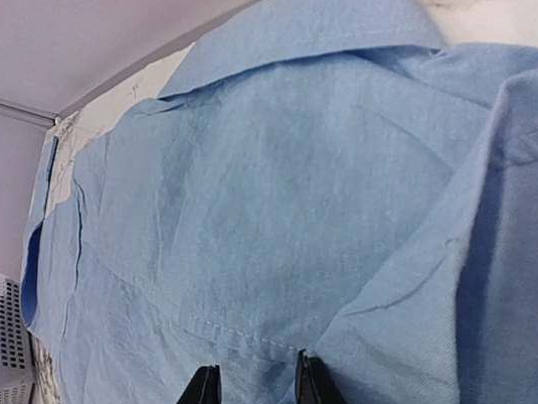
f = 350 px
[request] Assuming camera axes x right, y down, z forward, what's the position vector of the collar with respect to the gripper fingertips, in m?
[reply] (0.035, -0.116, 0.006)
